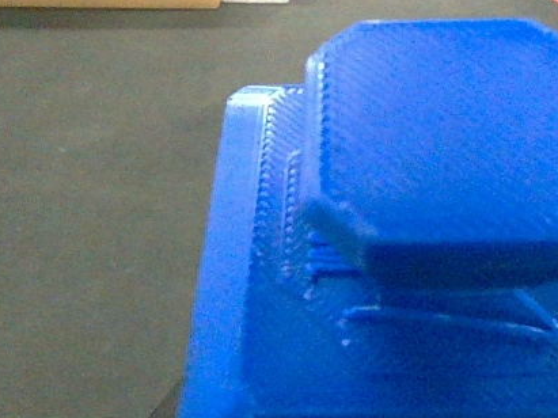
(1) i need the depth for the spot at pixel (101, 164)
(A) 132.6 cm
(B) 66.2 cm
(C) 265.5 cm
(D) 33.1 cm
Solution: (B)
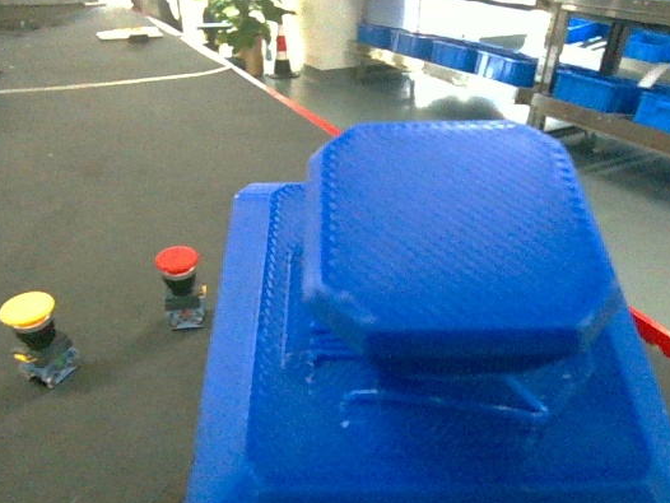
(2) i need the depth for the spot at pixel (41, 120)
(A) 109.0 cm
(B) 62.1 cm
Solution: (A)
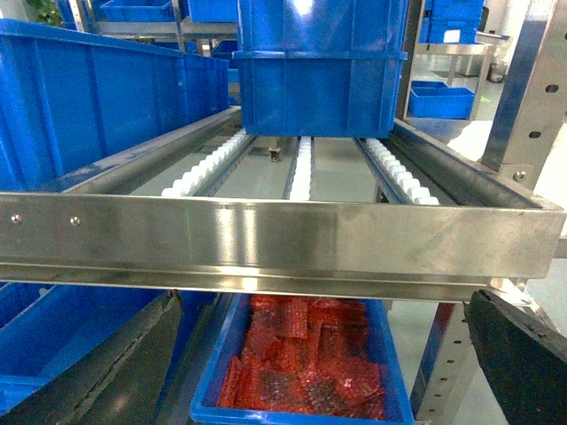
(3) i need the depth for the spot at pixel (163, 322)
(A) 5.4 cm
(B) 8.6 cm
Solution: (B)
